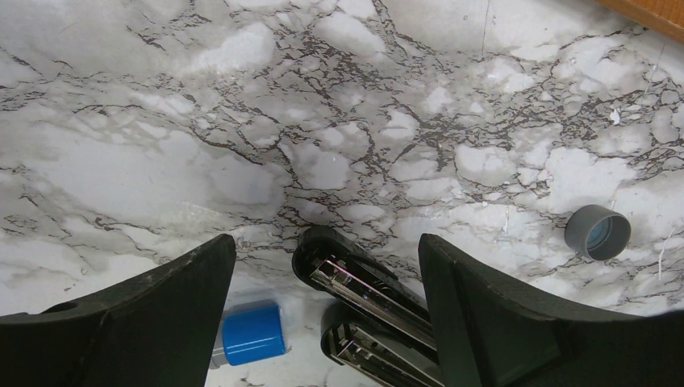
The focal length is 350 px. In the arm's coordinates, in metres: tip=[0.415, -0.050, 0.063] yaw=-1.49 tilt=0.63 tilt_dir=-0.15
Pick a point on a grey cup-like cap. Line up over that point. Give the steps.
Grey cup-like cap: at (597, 229)
Where the gripper would land: (317, 209)
Gap right in the image: about 0.180 m
Gap up in the image: about -0.023 m
Image right, in the arm's axes = (cos(yaw), sin(yaw)) = (cos(-1.49), sin(-1.49)) = (0.081, -0.997)
Image up, in the arm's axes = (-sin(yaw), cos(yaw)) = (0.997, 0.081)
Move = gap right * image right + gap up * image up = 0.180 * (0.081, -0.997) + (-0.023) * (0.997, 0.081) = (-0.008, -0.181) m
New position = tip + move = (0.415, -0.050) + (-0.008, -0.181) = (0.407, -0.231) m
Length of the move = sqrt((-0.008)^2 + (-0.181)^2) = 0.181 m
Lined up to begin with (within 0.02 m)? 0.181 >= 0.02, so no
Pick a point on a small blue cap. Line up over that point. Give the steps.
Small blue cap: at (252, 330)
Where the gripper would land: (317, 209)
Gap right in the image: about -0.038 m
Gap up in the image: about -0.061 m
Image right, in the arm's axes = (cos(yaw), sin(yaw)) = (cos(-1.49), sin(-1.49)) = (0.081, -0.997)
Image up, in the arm's axes = (-sin(yaw), cos(yaw)) = (0.997, 0.081)
Move = gap right * image right + gap up * image up = -0.038 * (0.081, -0.997) + (-0.061) * (0.997, 0.081) = (-0.064, 0.033) m
New position = tip + move = (0.415, -0.050) + (-0.064, 0.033) = (0.351, -0.017) m
Length of the move = sqrt((-0.064)^2 + 0.033^2) = 0.072 m
Lined up to begin with (within 0.02 m)? 0.072 >= 0.02, so no
